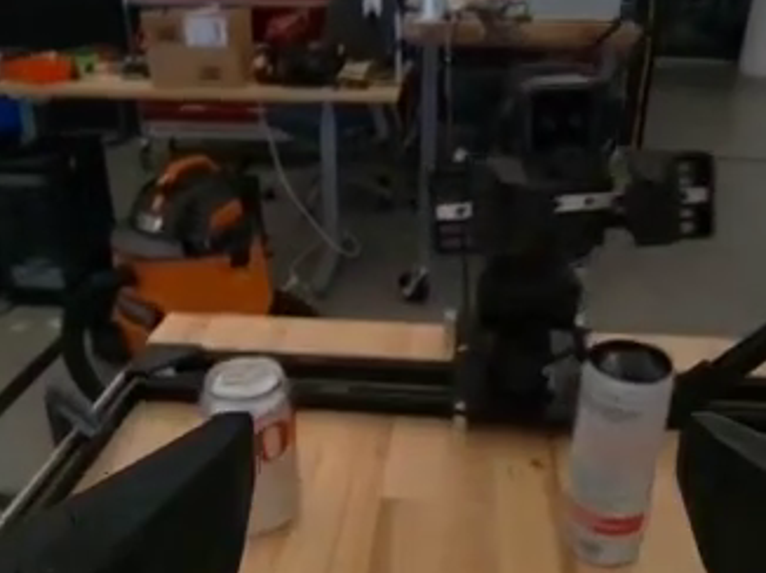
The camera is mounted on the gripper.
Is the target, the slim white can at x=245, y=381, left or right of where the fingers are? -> left
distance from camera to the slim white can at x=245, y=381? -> 53.0 centimetres
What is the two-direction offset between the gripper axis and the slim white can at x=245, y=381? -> left 12.9 centimetres; down 16.4 centimetres
